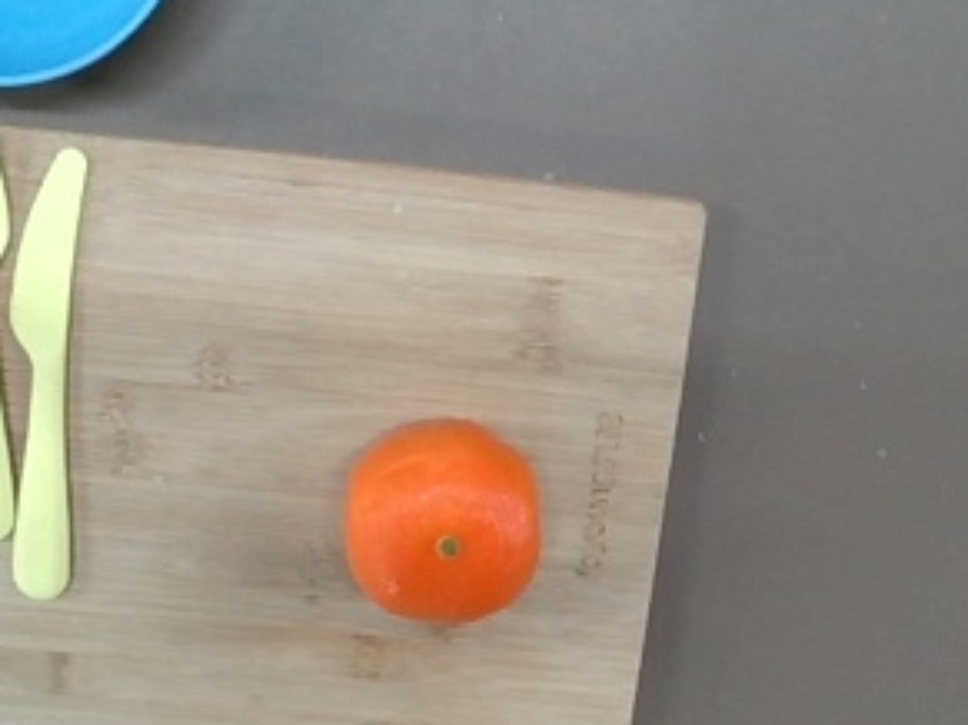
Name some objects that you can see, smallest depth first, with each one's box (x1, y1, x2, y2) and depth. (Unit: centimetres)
orange fruit: [346, 419, 542, 625], 44.6 cm
yellow knife: [10, 150, 86, 599], 47.8 cm

